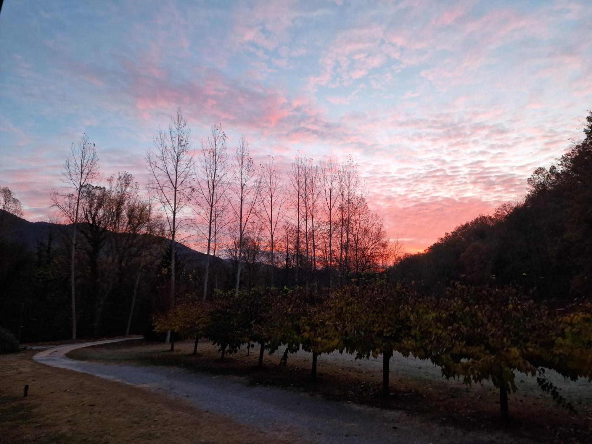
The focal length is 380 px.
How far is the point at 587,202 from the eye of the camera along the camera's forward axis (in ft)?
80.0

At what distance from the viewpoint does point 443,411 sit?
7.35 metres

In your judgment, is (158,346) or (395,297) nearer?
(395,297)

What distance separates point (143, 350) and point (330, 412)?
16692 mm

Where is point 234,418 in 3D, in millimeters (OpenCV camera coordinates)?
(-1171, 3762, 7359)

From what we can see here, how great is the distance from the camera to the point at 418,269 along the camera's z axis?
58.9 m

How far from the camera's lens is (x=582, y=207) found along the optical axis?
2464 centimetres

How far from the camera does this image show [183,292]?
25.8 meters

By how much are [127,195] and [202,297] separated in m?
16.6

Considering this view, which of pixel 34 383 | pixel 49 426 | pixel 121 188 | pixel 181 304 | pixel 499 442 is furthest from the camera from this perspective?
pixel 121 188

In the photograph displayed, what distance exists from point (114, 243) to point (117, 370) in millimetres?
26264

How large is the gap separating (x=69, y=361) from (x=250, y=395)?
1206 centimetres

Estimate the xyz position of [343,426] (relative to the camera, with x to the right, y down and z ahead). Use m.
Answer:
(0.84, 3.62, 6.79)

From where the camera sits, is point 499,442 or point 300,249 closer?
point 499,442

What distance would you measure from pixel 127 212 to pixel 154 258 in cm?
526

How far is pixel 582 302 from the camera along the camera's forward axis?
23.8ft

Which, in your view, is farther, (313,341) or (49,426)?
(313,341)

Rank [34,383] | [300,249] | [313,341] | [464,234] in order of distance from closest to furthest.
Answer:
[313,341]
[34,383]
[300,249]
[464,234]

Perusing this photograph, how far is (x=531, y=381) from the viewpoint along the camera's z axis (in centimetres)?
1031

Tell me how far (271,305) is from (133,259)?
1172 inches

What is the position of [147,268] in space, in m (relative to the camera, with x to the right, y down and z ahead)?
(-14.87, 4.65, 38.56)

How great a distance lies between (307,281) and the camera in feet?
83.5

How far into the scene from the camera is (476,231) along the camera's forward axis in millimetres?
56750
